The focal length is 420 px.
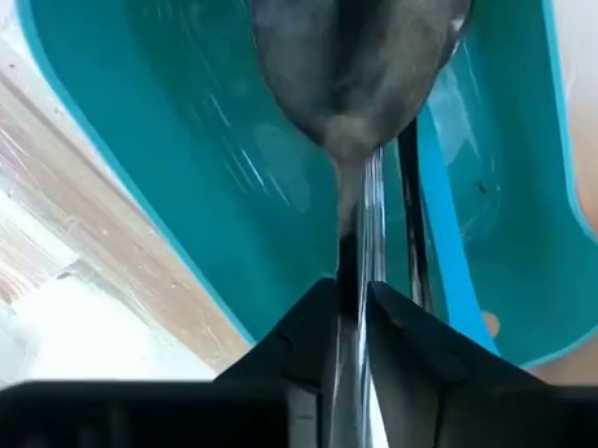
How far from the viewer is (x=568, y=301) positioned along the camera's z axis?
12.7 centimetres

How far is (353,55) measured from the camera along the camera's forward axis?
84 mm

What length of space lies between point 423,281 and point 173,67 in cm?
9.8

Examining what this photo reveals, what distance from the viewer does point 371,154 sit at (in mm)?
95

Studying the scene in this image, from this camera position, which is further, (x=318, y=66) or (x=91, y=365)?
(x=91, y=365)

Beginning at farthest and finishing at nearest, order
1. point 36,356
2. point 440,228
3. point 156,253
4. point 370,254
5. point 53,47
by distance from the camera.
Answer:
point 36,356
point 156,253
point 440,228
point 370,254
point 53,47

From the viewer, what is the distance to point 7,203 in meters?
0.162

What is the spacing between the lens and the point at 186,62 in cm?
13.1

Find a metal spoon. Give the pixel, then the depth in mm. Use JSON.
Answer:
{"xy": [352, 56], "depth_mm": 84}

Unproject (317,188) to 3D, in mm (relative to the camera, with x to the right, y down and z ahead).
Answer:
(7, -13, 158)

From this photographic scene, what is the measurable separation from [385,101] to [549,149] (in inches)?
2.44

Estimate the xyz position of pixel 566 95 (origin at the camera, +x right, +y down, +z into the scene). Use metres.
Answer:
(0.095, -0.046, 0.146)

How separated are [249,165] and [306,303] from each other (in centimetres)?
7.6

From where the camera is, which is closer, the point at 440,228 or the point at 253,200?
the point at 440,228

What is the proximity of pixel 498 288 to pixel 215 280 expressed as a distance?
100 millimetres

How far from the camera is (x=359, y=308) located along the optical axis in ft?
0.316

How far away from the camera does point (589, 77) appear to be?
0.143 meters

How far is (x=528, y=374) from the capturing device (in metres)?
0.059
